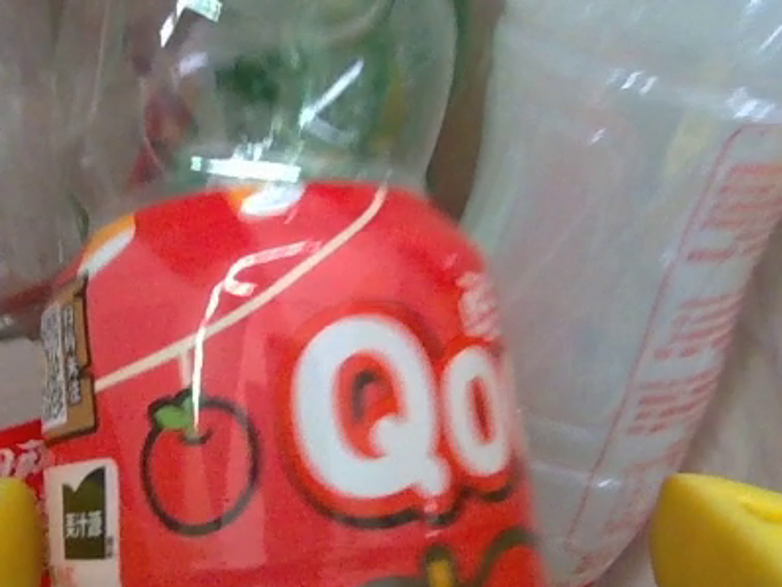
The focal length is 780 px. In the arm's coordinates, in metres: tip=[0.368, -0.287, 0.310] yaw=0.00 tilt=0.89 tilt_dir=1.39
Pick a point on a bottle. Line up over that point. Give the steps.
Bottle: at (285, 485)
Spot straight below the gripper: (346, 517)
Offset right in the image ≈ -0.009 m
Offset up in the image ≈ 0.002 m
Image right, in the arm's axes = (cos(yaw), sin(yaw)) = (cos(0.00), sin(0.00)) = (1.000, 0.000)
Image up, in the arm's axes = (-sin(yaw), cos(yaw)) = (0.000, 1.000)
Move = offset right × image right + offset up × image up = -0.009 × (1.000, 0.000) + 0.002 × (0.000, 1.000) = (-0.009, 0.002) m
Goal = tip + move = (0.368, -0.287) + (-0.009, 0.002) = (0.359, -0.285) m
Length of the move = √((-0.009)² + 0.002²) = 0.009 m
Already lined up (within 0.02 m)? 0.009 < 0.02, so yes
